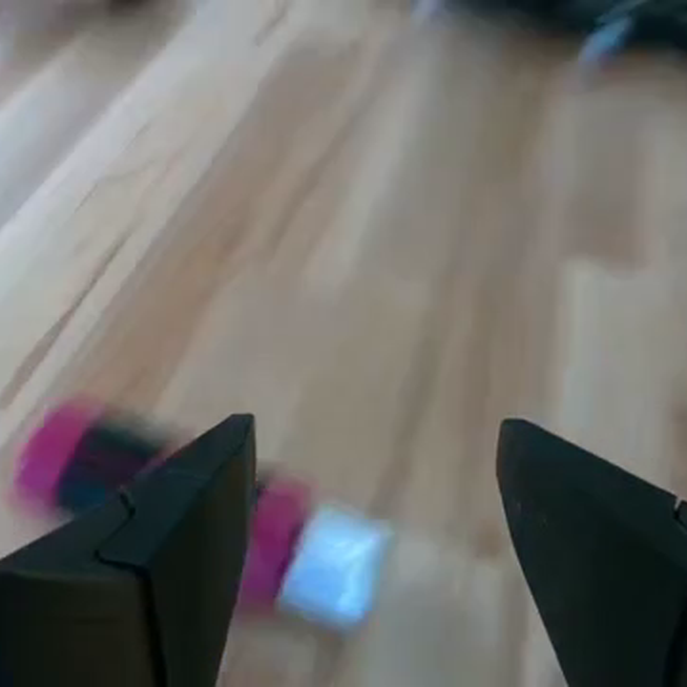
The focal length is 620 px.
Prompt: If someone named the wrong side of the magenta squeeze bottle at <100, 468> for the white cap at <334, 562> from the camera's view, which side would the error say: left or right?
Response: Left.

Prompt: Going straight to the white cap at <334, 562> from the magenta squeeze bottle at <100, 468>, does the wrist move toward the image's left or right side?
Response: Right.

